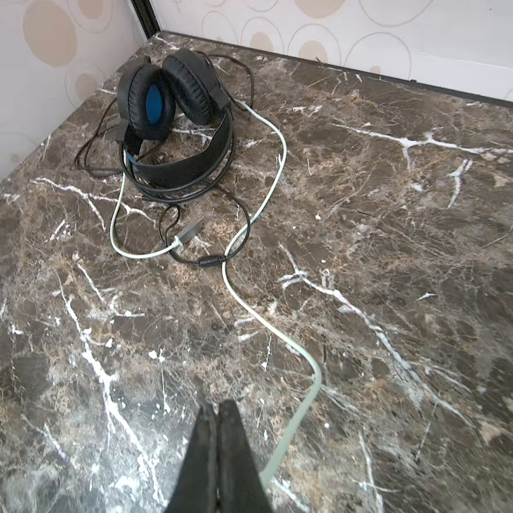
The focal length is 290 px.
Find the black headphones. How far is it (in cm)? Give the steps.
Pixel: (152, 89)
Edge pixels: (116, 134), (229, 107)
Size in pixels = sqrt((229 - 116)^2 + (134 - 107)^2) = 116 px
Physical size ≈ 17.7 cm
Distance = focal length * physical size / size in pixels = 290 * 17.7 / 116 = 44.2 cm
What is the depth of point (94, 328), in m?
0.37
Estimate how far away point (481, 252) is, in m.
0.29
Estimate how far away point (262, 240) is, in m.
0.36
